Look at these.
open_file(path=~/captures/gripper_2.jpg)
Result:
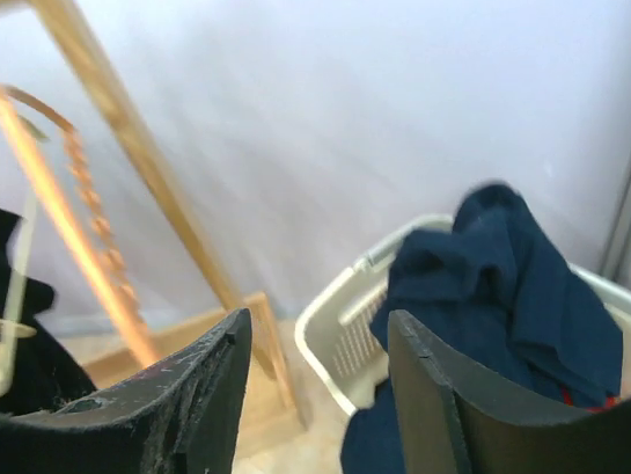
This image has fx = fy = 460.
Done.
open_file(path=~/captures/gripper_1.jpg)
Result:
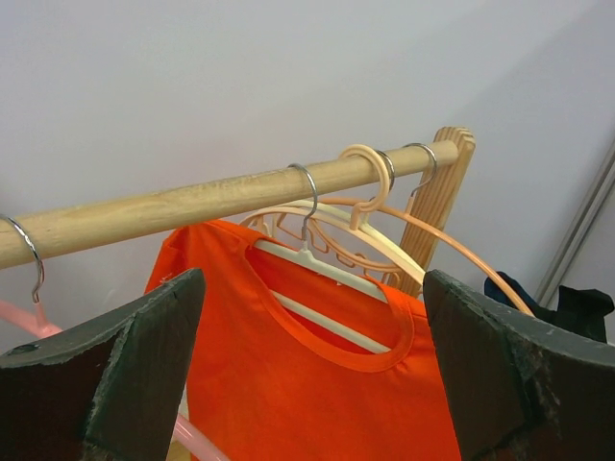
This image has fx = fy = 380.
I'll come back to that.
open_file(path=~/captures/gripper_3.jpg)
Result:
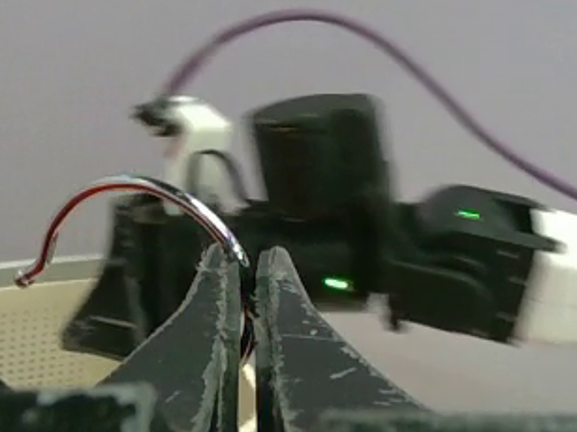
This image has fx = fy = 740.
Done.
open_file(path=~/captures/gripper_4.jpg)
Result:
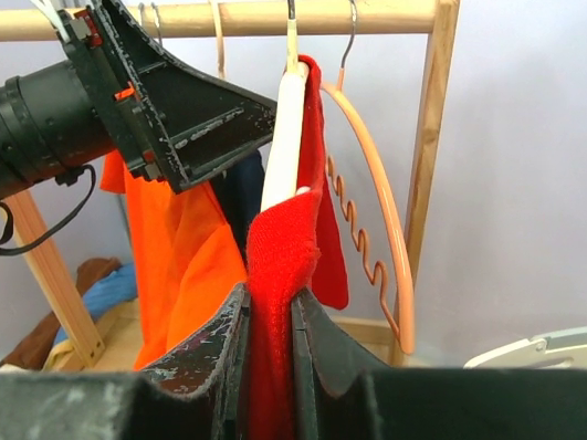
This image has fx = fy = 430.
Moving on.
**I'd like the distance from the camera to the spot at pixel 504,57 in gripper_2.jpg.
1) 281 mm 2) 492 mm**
2

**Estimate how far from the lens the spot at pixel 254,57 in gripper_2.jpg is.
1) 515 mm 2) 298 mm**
1

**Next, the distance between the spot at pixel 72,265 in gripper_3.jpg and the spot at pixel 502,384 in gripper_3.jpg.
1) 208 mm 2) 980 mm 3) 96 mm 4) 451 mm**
4

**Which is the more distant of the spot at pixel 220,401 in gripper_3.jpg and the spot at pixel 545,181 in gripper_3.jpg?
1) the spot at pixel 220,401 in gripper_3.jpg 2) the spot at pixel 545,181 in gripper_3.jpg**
2

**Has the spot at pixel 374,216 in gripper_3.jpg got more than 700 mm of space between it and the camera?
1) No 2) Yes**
1

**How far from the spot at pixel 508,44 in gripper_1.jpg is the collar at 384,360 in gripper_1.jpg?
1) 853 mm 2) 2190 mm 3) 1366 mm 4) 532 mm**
4

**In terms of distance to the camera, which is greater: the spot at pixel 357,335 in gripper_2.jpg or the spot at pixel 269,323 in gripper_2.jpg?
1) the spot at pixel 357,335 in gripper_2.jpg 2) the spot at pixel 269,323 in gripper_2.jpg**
2

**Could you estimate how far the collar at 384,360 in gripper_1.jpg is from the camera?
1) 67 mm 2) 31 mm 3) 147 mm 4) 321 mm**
4

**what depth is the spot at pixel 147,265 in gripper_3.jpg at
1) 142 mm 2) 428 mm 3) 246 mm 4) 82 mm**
2

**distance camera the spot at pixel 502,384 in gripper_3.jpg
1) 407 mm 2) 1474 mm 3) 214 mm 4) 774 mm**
4

